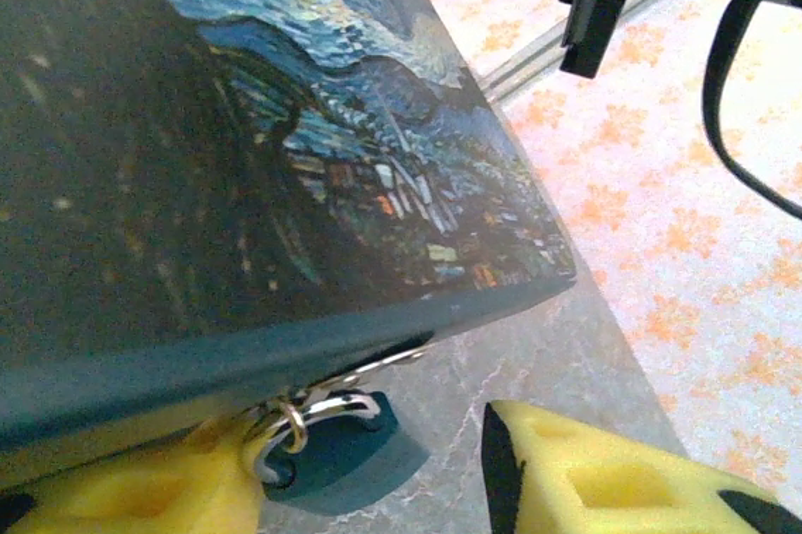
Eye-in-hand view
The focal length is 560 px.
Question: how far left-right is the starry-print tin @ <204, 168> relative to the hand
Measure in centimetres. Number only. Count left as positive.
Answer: +1.6

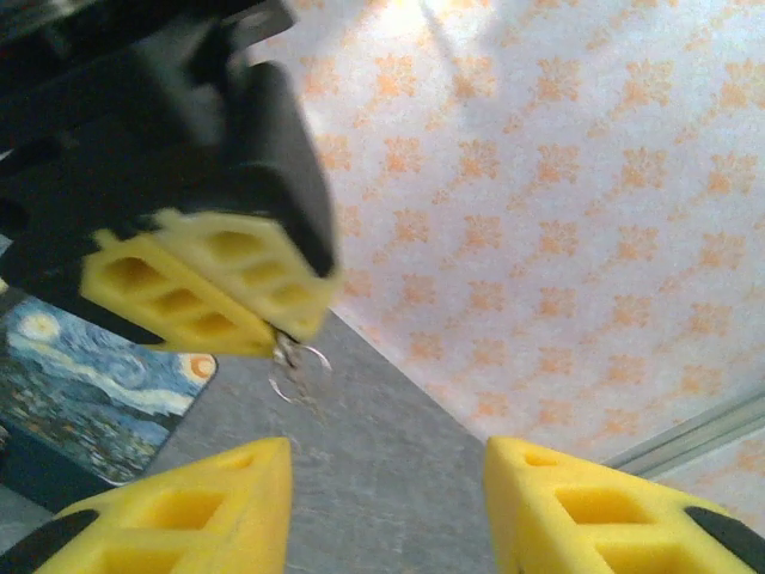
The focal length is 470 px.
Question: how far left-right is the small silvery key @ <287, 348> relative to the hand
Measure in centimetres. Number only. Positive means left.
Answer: +2.7

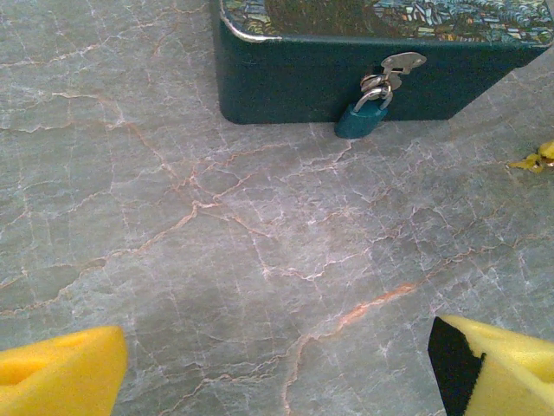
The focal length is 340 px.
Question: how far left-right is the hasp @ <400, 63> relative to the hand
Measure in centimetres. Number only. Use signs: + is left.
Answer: -5.9

